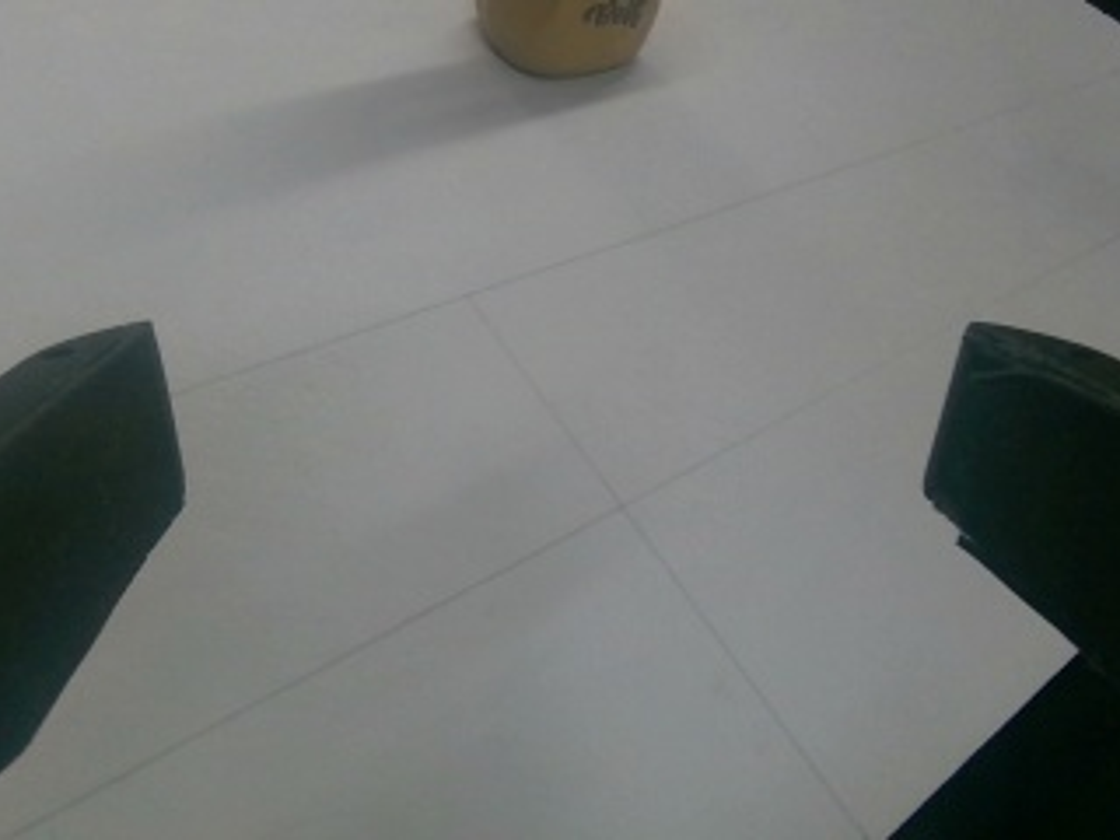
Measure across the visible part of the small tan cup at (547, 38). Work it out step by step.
Real span ≈ 7.5 cm
Opposite edges: (484, 38), (645, 38)
Span in the image = 645 - 484 = 161 px
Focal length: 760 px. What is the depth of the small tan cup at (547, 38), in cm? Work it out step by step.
Depth = focal length * real span / span in the image = 760 * 7.5 / 161 = 35.4 cm
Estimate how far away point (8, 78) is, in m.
0.28
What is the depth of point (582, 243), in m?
0.29
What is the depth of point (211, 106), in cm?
29.8
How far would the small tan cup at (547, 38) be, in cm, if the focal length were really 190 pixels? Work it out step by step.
Depth = focal length * real span / span in the image = 190 * 7.5 / 161 = 8.9 cm
